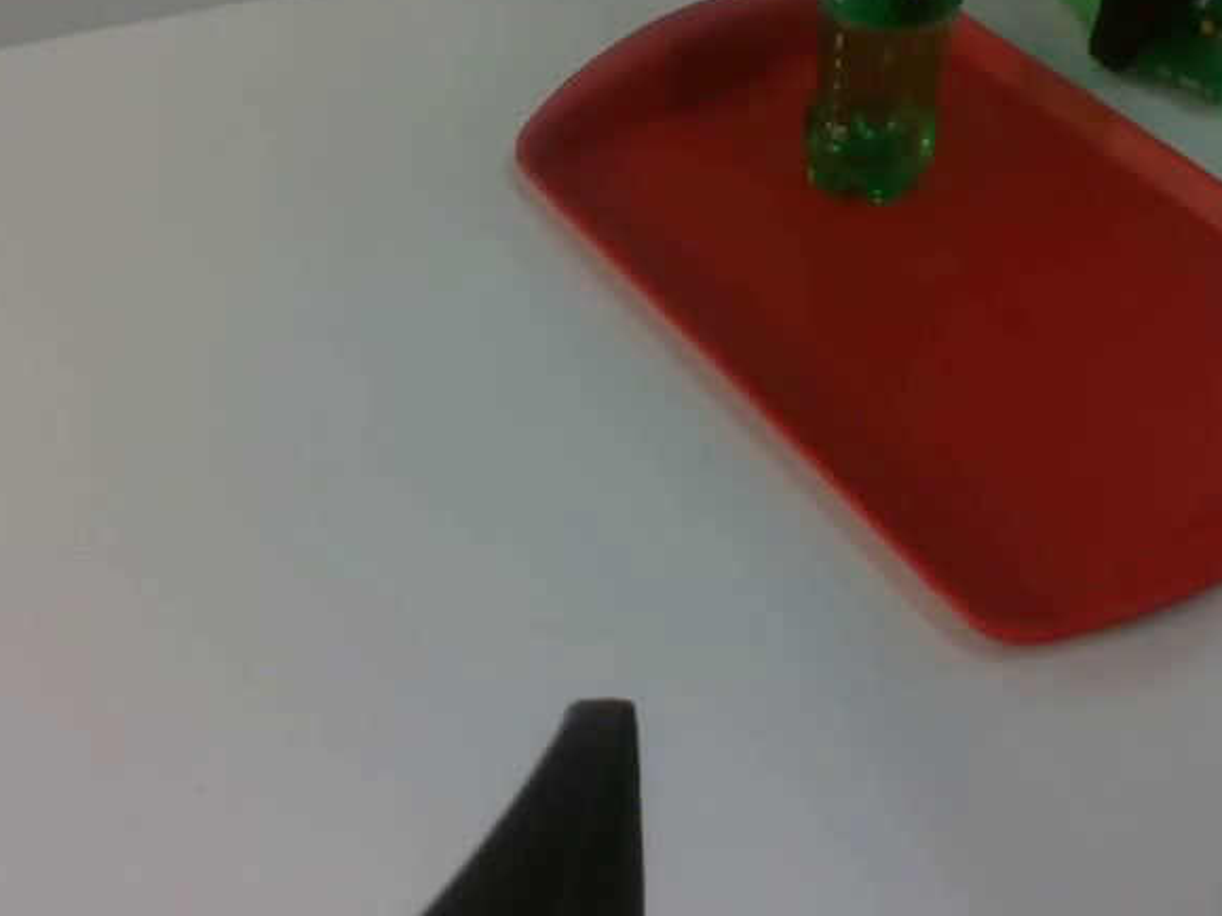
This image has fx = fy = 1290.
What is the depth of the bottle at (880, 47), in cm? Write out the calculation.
Actual size ≈ 5.3 cm
Opposite edges: (820, 42), (944, 54)
Size in the image = √((944 - 820)² + (54 - 42)²) = 125 px
Depth = focal length × actual size / size in the image = 1290 × 5.3 / 125 = 54.7 cm
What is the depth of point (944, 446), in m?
0.510
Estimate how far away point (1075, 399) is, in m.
0.526
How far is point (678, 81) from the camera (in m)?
0.651
